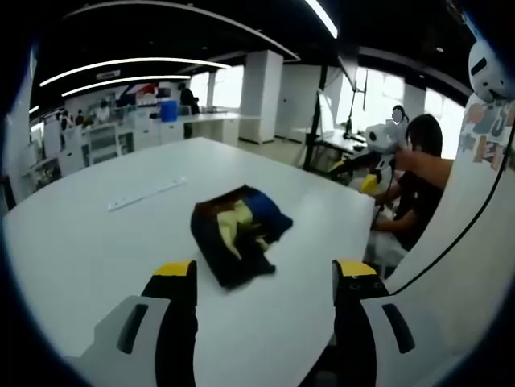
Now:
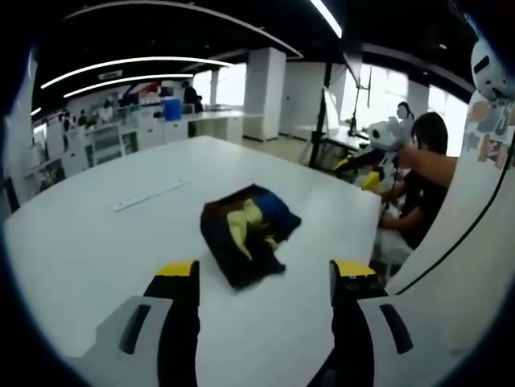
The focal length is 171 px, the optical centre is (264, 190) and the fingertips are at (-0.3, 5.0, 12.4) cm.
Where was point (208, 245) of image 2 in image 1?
[198, 244]
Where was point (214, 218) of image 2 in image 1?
[203, 218]
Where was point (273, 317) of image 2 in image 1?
[264, 317]
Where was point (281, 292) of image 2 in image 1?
[272, 292]
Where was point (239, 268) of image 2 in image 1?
[229, 268]
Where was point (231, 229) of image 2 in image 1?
[220, 229]
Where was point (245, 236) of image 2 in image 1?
[234, 236]
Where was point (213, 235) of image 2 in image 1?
[203, 234]
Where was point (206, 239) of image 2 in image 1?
[196, 238]
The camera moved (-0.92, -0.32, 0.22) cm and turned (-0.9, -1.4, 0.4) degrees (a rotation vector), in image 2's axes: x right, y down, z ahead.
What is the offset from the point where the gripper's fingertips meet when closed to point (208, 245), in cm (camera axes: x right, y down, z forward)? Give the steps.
In image 1: (198, 244)
Lens distortion: small
Without the rotation = (198, 244) rotated by (0.9, 1.4, -0.4) degrees = (203, 241)
Disparity in x = 203 - 208 = -5 px, too small to triangulate
Depth ≈ 26.5 cm
Right of the camera ≈ -9.3 cm
Down from the camera ≈ 9.1 cm
From the fingertips = (right, down, depth) - fingertips = (-9.3, 9.1, 26.5) - (-0.3, 5.0, 12.4) = (-9.0, 4.1, 14.1) cm
Between the fingers? no
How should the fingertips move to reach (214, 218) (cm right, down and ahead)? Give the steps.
In image 1: (203, 218)
Lens distortion: small
Without the rotation = (203, 218) rotated by (0.9, 1.4, -0.4) degrees = (208, 215)
Disparity in x = 208 - 214 = -6 px, too small to triangulate
Depth ≈ 27.9 cm
Right of the camera ≈ -8.4 cm
Down from the camera ≈ 4.8 cm
From the fingertips = (right, down, depth) - fingertips = (-8.4, 4.8, 27.9) - (-0.3, 5.0, 12.4) = (-8.1, -0.2, 15.5) cm
Between the fingers? no
